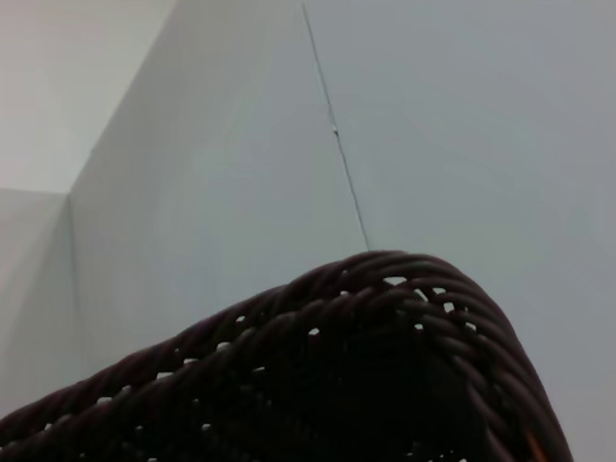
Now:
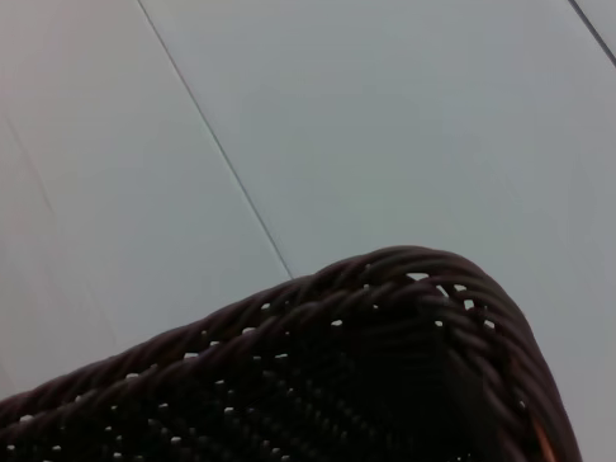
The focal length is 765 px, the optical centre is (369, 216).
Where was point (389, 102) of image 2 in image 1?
[570, 314]
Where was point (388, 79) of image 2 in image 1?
[573, 290]
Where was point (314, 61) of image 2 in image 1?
[500, 254]
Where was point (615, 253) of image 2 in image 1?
out of view
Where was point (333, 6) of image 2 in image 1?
[531, 207]
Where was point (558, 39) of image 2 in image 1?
out of view
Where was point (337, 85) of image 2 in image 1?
[518, 283]
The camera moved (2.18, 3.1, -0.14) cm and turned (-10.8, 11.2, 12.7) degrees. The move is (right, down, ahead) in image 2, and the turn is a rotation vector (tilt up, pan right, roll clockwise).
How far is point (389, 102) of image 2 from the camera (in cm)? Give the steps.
Match in image 1: (570, 314)
Lens distortion: small
Without the rotation = (570, 314) rotated by (10.8, -11.2, -12.7) degrees = (417, 140)
Parallax in y = 140 - 102 = 38 px
Pixels from centre = 140 - 216 = -76 px
Depth = (focal length * move down - pixels from centre * move ahead) / parallax = (765 * 3.1 - (-76) * (-0.14)) / 38 = (2371.5 - 10.64) / 38 = 2360.86 / 38 = 62.1 cm
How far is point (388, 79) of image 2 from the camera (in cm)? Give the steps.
Match in image 1: (573, 290)
Lens distortion: small
Without the rotation = (573, 290) rotated by (10.8, -11.2, -12.7) degrees = (415, 117)
Parallax in y = 117 - 79 = 38 px
Pixels from centre = 117 - 216 = -99 px
Depth = (focal length * move down - pixels from centre * move ahead) / parallax = (765 * 3.1 - (-99) * (-0.14)) / 38 = (2371.5 - 13.86) / 38 = 2357.64 / 38 = 62.0 cm
